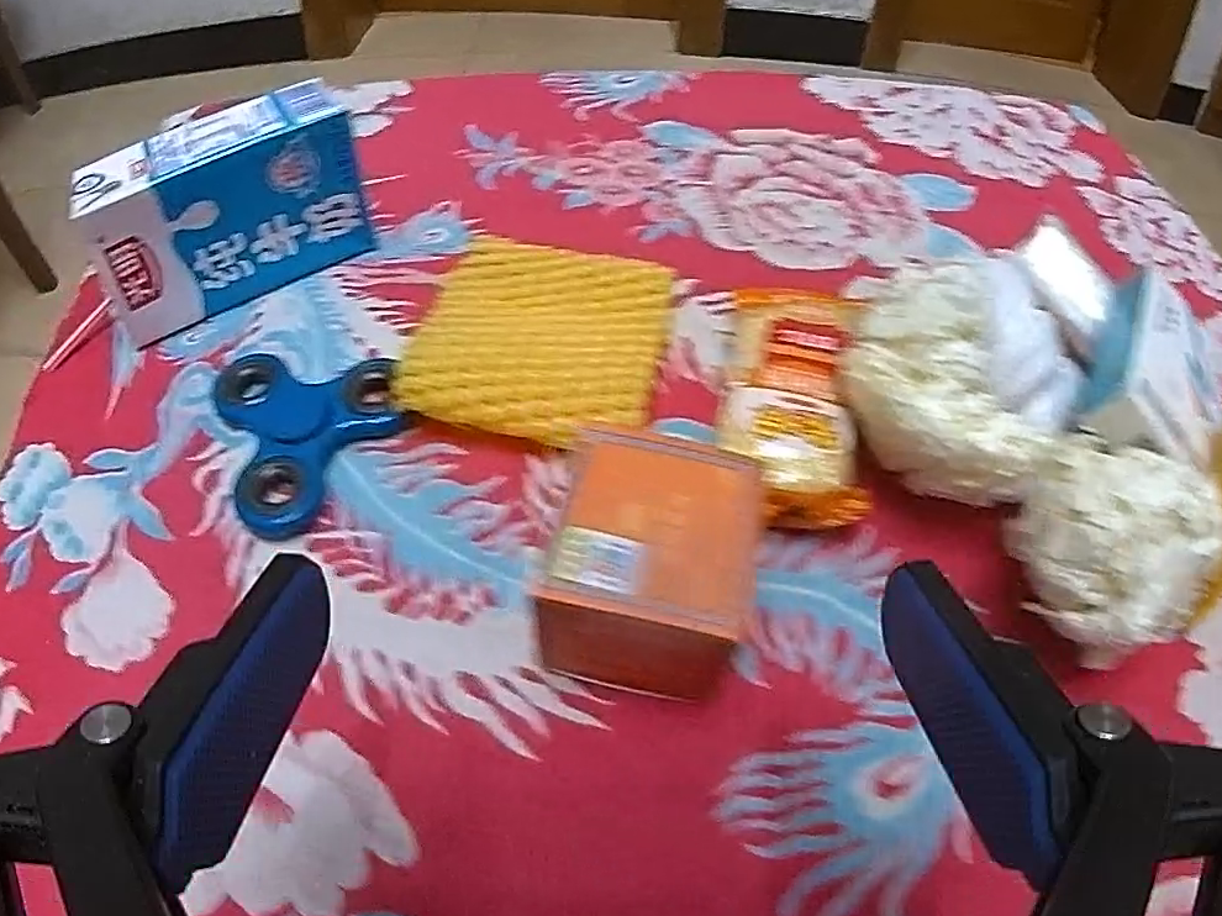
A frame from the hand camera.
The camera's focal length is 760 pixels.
The span of the orange box at (642, 595) from edge to edge is 4cm.
Between the orange box at (642, 595) and the blue-and-white box at (217, 210), the one closer to the camera is the orange box.
